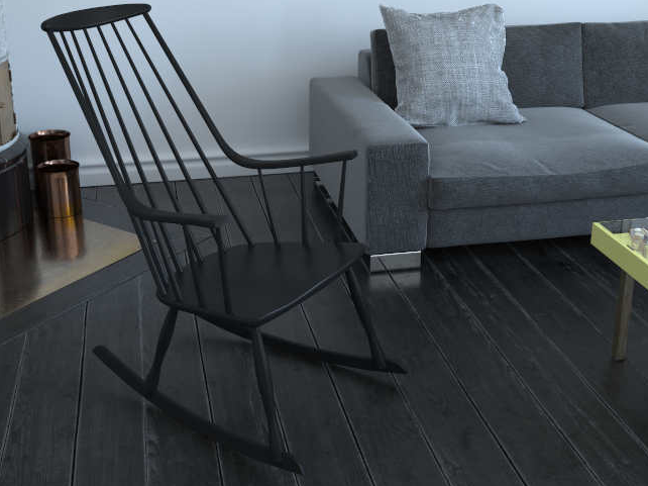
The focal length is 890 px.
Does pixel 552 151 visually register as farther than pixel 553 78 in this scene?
No

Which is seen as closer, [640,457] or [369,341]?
[640,457]

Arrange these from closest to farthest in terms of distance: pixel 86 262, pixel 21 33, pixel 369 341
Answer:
pixel 369 341
pixel 86 262
pixel 21 33

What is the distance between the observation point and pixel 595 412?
2.42 m

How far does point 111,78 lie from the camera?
384 centimetres

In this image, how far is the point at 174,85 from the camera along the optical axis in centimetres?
390

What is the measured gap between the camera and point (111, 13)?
2.43 m

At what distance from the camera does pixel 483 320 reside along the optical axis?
2.87 m

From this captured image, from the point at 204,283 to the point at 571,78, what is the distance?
2.21m

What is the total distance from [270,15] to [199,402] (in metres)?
2.02

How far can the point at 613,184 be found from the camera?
3188 mm

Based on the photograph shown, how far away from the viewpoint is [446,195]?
3.07 metres

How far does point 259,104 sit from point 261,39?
11.7 inches

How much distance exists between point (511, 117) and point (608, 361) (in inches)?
47.5

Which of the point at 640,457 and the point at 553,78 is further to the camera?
the point at 553,78

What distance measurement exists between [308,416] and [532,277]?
113 centimetres

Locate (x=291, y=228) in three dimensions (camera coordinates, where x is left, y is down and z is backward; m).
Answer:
(0.13, -0.06, -3.55)

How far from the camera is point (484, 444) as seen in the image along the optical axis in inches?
90.2

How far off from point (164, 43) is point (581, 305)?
1.58m

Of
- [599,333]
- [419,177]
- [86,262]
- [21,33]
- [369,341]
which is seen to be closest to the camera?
[369,341]

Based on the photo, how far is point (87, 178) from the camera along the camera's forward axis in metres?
3.97

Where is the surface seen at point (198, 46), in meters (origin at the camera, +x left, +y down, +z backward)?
(0.56, -0.86, -3.86)

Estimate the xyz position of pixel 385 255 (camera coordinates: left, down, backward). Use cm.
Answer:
(-22, 4, -316)
